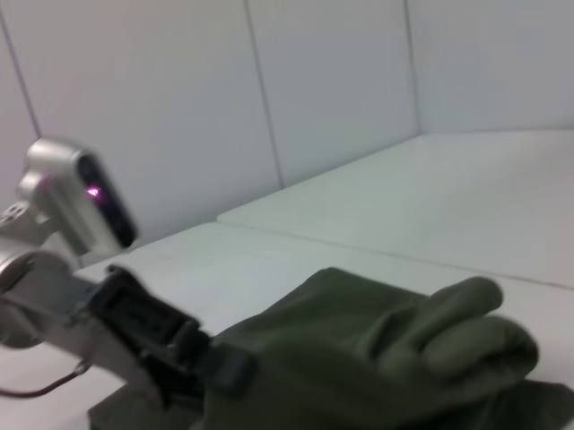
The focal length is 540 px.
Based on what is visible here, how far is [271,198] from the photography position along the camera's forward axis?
100.4 cm

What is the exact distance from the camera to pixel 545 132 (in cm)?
103.5

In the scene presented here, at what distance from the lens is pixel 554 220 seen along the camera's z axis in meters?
0.61

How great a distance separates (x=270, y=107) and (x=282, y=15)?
0.17m

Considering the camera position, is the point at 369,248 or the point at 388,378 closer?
the point at 388,378

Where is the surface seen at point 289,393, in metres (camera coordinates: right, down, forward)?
(-0.002, 0.095, 0.291)

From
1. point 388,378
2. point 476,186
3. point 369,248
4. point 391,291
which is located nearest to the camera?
point 388,378

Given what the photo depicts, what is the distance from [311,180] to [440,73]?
375mm

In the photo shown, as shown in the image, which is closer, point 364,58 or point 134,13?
point 134,13

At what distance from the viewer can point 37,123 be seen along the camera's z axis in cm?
80.6

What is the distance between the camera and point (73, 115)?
2.728ft

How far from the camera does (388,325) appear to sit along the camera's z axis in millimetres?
382

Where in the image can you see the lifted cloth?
[377,348]

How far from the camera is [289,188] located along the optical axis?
1.05 m

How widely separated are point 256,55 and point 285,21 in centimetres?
9.2

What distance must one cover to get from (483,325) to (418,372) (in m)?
0.05

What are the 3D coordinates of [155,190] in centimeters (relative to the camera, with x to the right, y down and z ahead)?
(-23.0, -4.3, 91.7)

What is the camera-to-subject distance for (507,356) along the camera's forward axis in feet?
1.10
